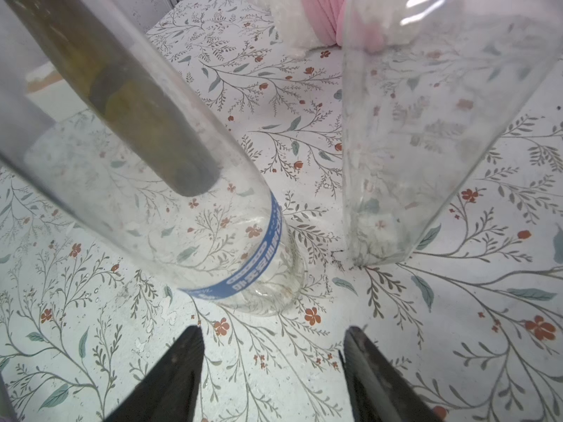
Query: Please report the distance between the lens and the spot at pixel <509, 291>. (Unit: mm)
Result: 195
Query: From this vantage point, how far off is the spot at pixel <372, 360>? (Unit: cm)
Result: 7.7
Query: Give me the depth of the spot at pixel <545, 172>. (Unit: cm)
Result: 22.9
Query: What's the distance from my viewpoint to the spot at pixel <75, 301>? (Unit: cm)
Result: 28.1
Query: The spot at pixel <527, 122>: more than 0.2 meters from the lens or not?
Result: Yes
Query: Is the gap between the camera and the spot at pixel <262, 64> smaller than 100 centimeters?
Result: Yes
